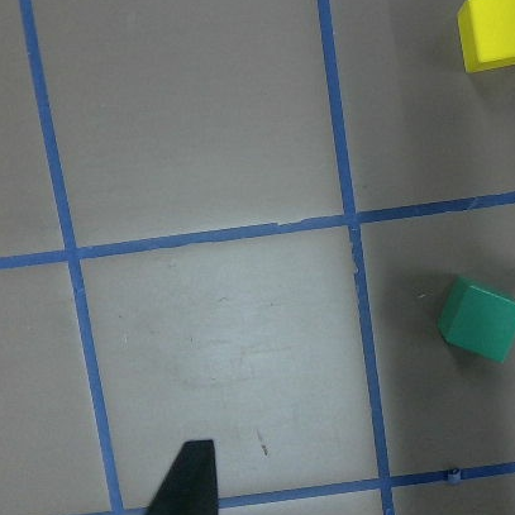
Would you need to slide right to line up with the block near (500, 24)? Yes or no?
Yes.
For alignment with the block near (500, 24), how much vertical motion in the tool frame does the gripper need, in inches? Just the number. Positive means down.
-7.2
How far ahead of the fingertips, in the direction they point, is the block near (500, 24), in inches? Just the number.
11.6
